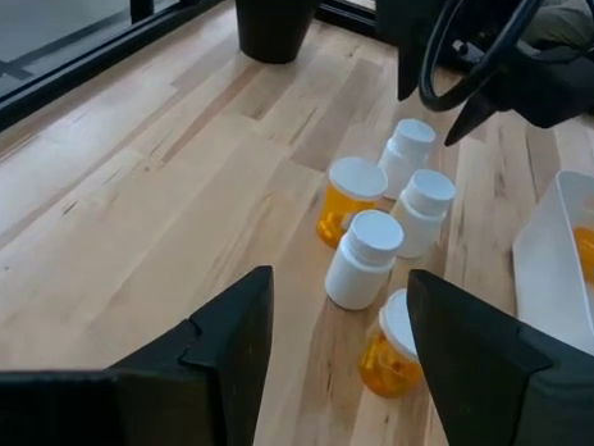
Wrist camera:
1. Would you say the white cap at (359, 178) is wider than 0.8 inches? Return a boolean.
true
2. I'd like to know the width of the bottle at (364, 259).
roughly 1.5 inches
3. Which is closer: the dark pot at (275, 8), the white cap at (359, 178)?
the white cap
